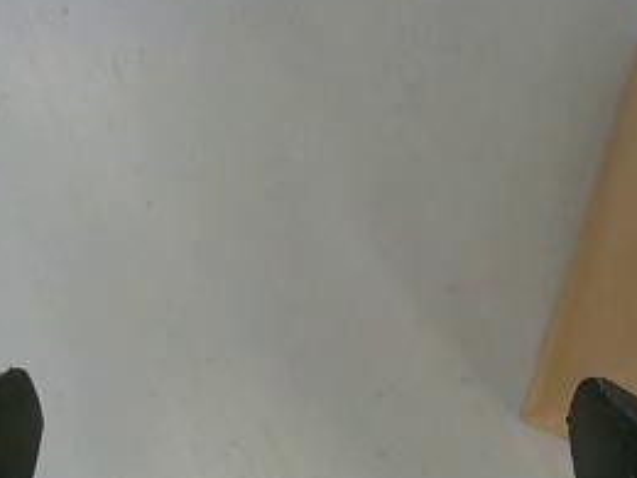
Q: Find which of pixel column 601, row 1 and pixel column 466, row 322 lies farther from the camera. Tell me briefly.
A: My answer is pixel column 601, row 1.
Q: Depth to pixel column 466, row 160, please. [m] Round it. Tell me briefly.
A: That's 0.44 m.
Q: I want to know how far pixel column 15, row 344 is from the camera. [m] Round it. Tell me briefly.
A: Pixel column 15, row 344 sits about 0.37 m away.
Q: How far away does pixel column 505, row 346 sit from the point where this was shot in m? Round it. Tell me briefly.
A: The camera is 0.41 m from pixel column 505, row 346.
